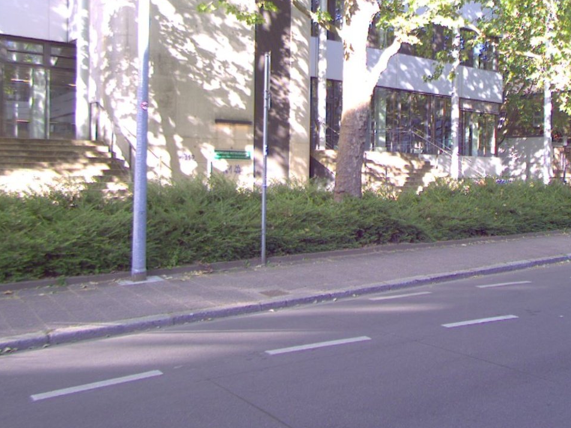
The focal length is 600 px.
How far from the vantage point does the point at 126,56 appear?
16.8m

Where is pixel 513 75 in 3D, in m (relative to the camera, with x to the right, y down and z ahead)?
(16.59, -9.68, 41.35)

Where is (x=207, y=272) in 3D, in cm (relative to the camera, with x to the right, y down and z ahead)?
(-109, 80, 876)

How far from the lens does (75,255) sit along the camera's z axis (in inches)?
323

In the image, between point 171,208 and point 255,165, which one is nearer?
point 171,208

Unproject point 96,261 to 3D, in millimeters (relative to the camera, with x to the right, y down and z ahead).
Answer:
(-2481, 585, 8266)

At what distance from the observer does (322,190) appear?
1252 centimetres

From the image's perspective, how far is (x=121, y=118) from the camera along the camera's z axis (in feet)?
55.5

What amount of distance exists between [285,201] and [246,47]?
8.92m

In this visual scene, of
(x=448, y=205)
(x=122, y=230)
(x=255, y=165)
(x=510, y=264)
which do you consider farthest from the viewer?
(x=255, y=165)

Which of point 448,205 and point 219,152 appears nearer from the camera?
point 448,205

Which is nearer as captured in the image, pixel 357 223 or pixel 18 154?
pixel 357 223

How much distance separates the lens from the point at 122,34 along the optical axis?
16795mm

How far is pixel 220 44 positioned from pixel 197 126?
2.52 meters

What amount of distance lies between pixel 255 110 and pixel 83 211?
10512mm

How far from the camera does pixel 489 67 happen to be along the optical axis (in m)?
32.5

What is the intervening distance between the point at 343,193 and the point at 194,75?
7856 mm

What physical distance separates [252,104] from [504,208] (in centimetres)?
839

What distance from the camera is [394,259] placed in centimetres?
994

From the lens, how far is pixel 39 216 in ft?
29.9

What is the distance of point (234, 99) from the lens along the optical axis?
1818cm

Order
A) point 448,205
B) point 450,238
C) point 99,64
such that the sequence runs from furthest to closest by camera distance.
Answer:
point 99,64, point 448,205, point 450,238

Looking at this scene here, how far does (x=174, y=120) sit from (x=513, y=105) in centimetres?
3288
